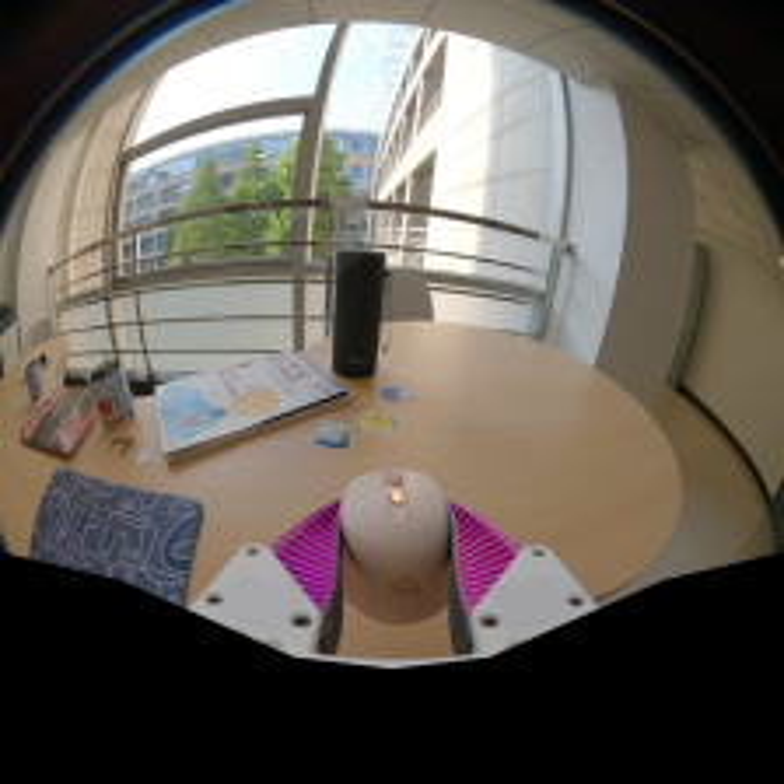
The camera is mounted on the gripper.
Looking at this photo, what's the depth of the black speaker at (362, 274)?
~44.8cm.
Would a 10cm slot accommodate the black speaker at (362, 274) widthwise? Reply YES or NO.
YES.
